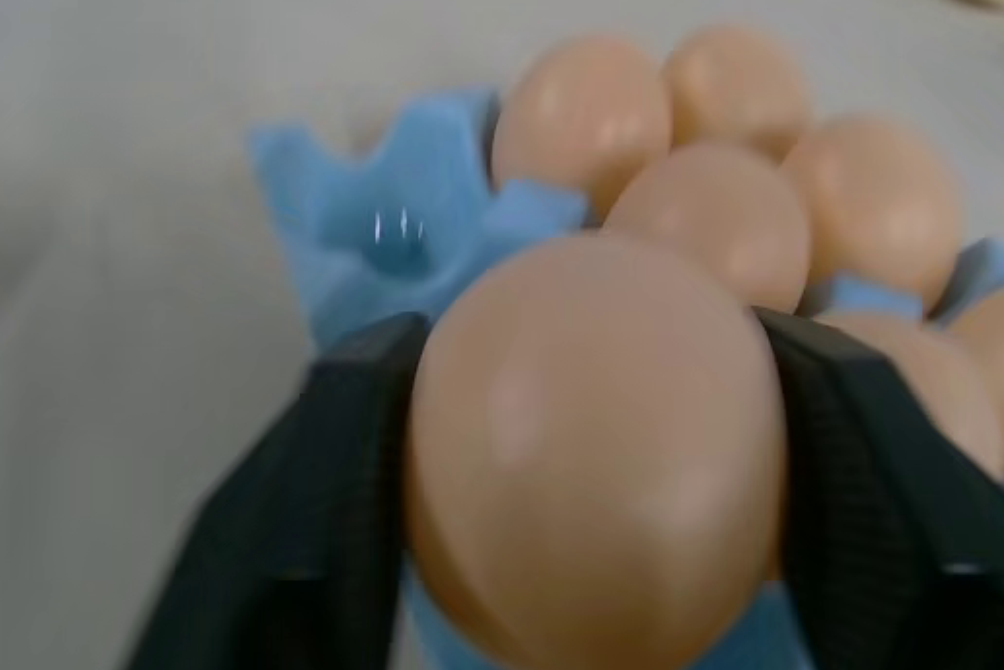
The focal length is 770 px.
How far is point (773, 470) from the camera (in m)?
0.076
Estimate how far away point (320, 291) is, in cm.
13.9
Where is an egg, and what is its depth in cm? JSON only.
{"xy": [715, 203], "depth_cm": 14.4}
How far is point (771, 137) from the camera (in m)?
0.182
